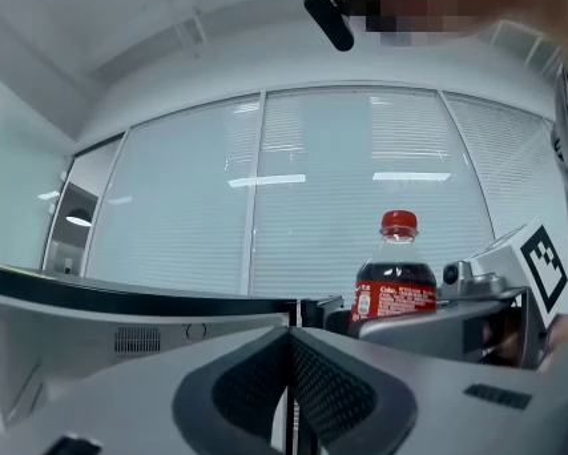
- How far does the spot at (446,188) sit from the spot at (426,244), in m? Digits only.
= 0.277
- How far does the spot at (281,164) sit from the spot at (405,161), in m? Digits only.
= 0.539
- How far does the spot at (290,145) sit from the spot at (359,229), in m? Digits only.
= 0.488
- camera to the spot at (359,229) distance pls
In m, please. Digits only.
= 0.717
